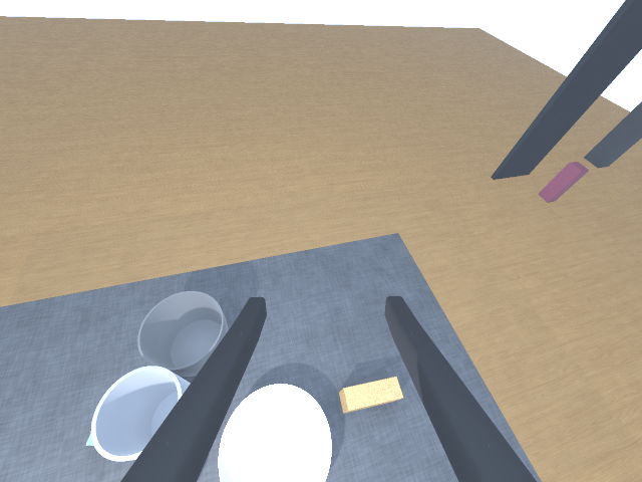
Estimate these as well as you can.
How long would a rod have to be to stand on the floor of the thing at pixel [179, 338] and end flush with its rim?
9.4 cm
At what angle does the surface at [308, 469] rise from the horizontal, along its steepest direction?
45°
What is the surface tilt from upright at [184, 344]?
90°
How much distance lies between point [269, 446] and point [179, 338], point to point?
23.0 cm
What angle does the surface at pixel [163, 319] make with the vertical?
4°
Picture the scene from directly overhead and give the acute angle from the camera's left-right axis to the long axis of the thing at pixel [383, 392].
11°
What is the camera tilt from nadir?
37°
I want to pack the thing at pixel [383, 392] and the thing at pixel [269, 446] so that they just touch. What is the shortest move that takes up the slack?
3.3 cm
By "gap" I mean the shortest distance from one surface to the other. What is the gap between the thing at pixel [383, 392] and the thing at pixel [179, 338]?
19.6 cm
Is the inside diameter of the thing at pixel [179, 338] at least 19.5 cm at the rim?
nope
